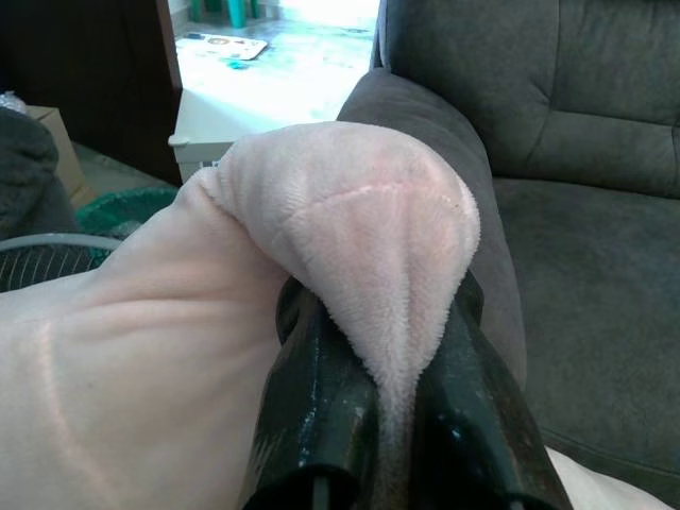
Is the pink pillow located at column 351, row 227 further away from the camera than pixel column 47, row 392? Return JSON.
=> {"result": false}
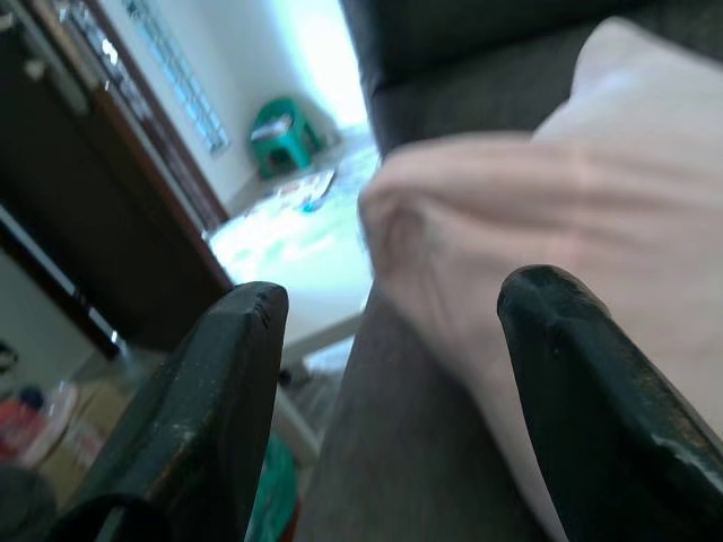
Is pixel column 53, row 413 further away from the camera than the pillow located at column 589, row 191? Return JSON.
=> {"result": true}
